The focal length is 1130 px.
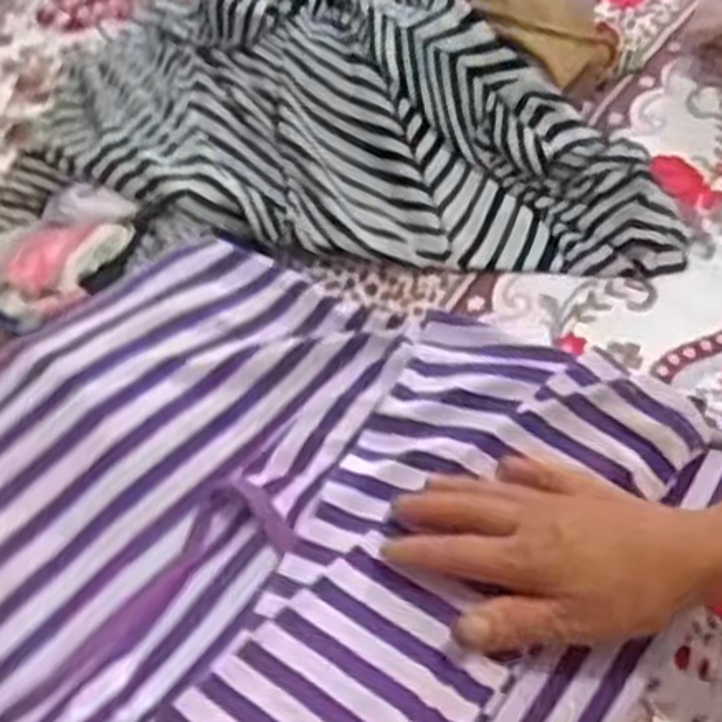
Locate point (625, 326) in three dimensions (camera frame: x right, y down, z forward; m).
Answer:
(0.146, -0.019, 0.619)

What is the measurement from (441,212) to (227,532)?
0.807 feet

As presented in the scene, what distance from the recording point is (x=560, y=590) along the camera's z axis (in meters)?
0.461

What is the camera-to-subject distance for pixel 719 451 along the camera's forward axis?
540 mm

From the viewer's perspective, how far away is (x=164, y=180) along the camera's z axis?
72.2 centimetres

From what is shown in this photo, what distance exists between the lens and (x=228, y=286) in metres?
0.677

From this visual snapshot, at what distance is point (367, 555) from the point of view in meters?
0.541

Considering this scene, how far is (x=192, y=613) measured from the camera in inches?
21.53

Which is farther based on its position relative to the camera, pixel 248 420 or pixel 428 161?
pixel 428 161

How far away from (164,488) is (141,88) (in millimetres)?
306

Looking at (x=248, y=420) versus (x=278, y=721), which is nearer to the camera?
(x=278, y=721)

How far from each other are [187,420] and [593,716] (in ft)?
0.911

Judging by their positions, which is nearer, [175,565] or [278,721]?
[278,721]

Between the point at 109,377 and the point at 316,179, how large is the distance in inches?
7.56

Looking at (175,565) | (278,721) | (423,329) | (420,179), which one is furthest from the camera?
(420,179)

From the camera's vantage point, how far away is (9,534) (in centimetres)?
57.4

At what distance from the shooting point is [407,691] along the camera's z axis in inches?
18.77

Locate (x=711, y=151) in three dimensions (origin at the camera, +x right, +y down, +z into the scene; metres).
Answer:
(0.223, -0.133, 0.718)

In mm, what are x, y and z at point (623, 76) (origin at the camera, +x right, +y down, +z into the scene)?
(177, -189, 769)

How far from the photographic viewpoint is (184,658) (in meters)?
0.528

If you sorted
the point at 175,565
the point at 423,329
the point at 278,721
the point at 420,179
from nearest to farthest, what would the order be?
1. the point at 278,721
2. the point at 175,565
3. the point at 423,329
4. the point at 420,179

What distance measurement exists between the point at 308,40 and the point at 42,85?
257 millimetres

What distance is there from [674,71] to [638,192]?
0.513 ft
